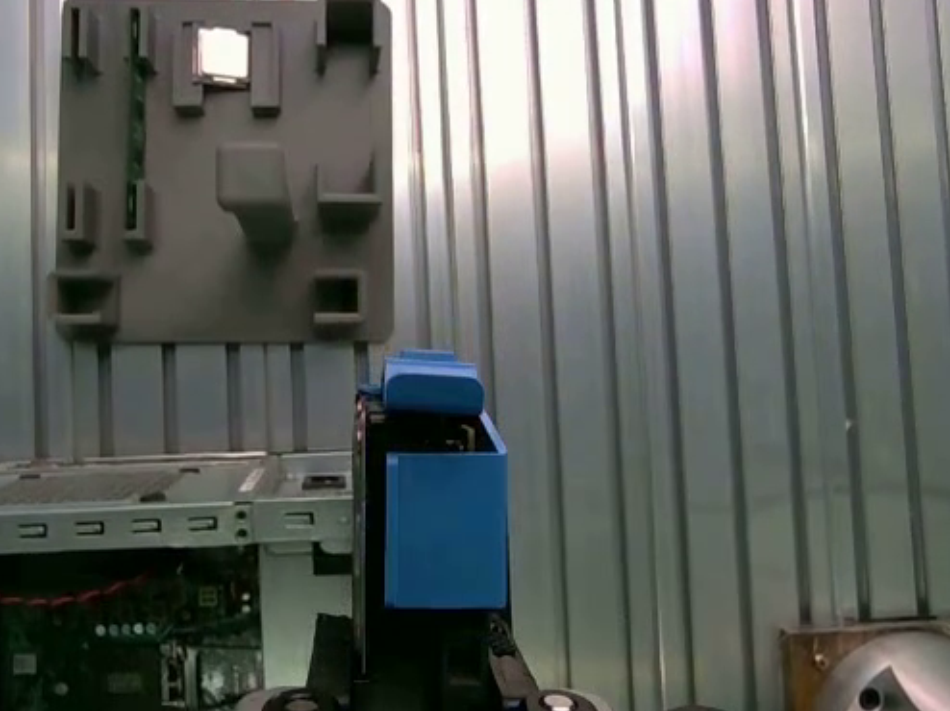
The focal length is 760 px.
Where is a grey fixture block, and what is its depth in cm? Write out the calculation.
Location: (158, 135)
Edges: (218, 0), (222, 340)
Apparent span = √((222 - 218)² + (340 - 0)²) = 340 px
Physical span ≈ 21.3 cm
Distance = focal length · physical span / apparent span = 760 · 21.3 / 340 = 47.6 cm
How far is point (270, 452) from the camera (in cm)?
46.5
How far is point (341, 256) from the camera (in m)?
0.471
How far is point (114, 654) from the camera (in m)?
0.440
